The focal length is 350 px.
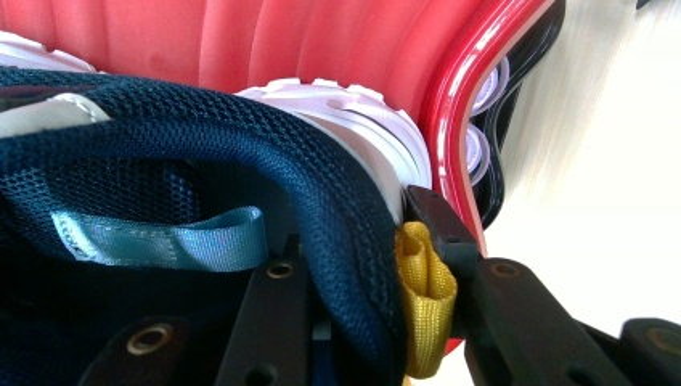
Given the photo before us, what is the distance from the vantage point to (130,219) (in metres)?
0.086

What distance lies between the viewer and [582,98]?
376mm

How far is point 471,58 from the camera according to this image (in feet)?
0.445

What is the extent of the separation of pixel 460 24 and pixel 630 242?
387mm

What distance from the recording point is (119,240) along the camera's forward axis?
87mm

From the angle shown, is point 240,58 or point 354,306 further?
point 240,58

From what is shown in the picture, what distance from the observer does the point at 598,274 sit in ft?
1.319

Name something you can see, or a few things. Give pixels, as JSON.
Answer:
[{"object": "navy mesh shoe", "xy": [265, 172]}]

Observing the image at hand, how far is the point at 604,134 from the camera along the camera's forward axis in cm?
37.4

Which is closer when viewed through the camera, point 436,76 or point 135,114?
point 135,114

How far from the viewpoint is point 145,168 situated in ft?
0.273

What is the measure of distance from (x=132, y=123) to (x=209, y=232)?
31 millimetres

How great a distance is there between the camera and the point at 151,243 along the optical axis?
88 mm

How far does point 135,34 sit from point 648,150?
18.13 inches

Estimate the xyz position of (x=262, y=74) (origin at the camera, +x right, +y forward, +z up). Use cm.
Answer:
(-3.1, 13.8, 4.7)

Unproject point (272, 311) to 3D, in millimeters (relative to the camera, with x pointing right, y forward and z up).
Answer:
(-12, 63, -21)

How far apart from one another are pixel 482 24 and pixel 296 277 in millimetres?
120

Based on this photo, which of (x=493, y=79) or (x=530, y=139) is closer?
(x=493, y=79)
